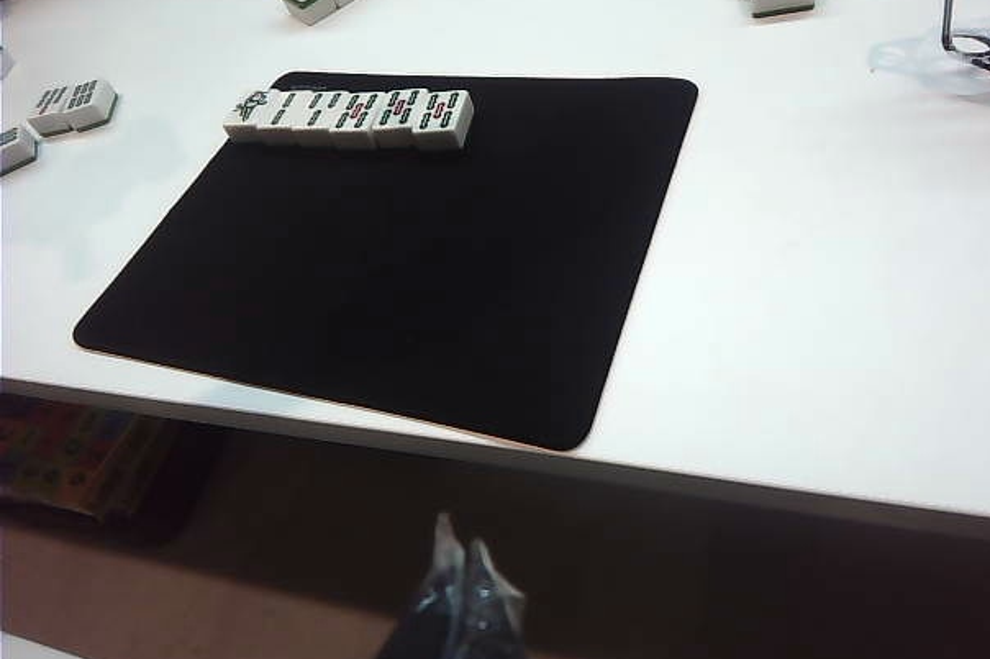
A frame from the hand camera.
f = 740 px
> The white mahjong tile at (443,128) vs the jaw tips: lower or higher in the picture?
higher
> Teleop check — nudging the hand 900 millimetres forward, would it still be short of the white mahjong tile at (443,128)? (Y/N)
N
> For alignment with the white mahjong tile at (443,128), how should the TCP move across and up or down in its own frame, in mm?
left by 62 millimetres, then down by 101 millimetres
